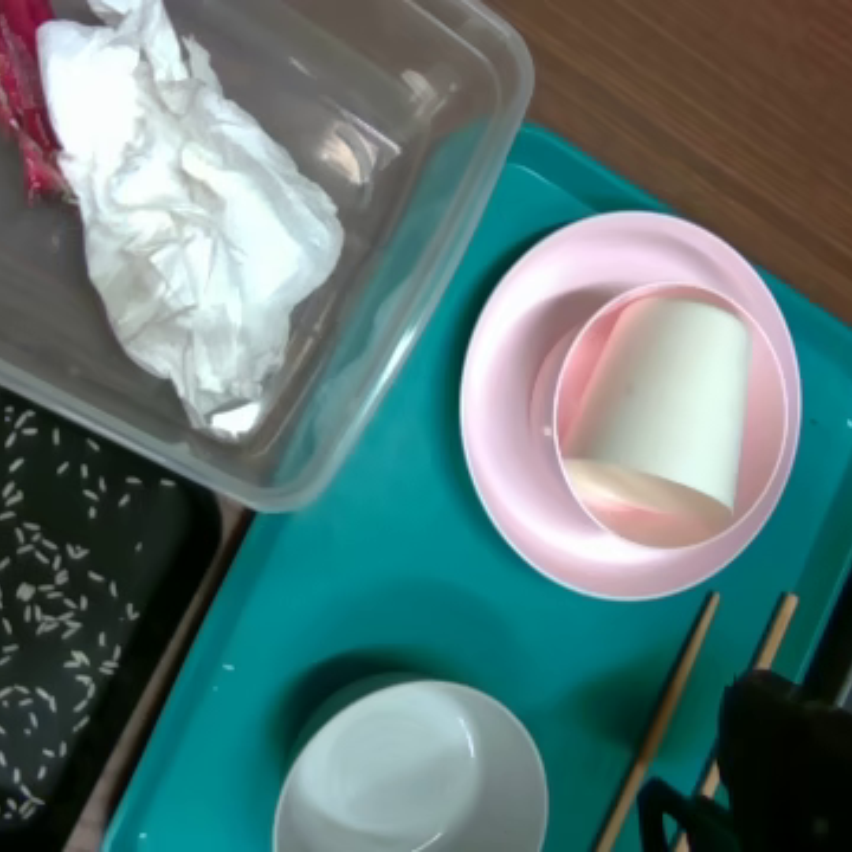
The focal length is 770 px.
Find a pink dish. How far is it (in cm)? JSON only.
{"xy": [533, 507], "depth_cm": 36.4}
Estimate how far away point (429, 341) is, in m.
0.363
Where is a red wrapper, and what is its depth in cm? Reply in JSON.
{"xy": [13, 84], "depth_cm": 27.9}
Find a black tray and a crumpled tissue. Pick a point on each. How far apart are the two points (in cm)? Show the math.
Black tray: pixel (74, 640), depth ≈ 32.5 cm
Crumpled tissue: pixel (192, 216), depth ≈ 29.4 cm
Offset across the image ≈ 18.0 cm
Depth offset = 32.5 − 29.4 = 3.1 cm
Straight-line distance = √(offset across the image² + depth offset²) = √(18.0² + 3.1²) = 18.3 cm
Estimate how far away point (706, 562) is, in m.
0.386
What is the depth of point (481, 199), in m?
0.262
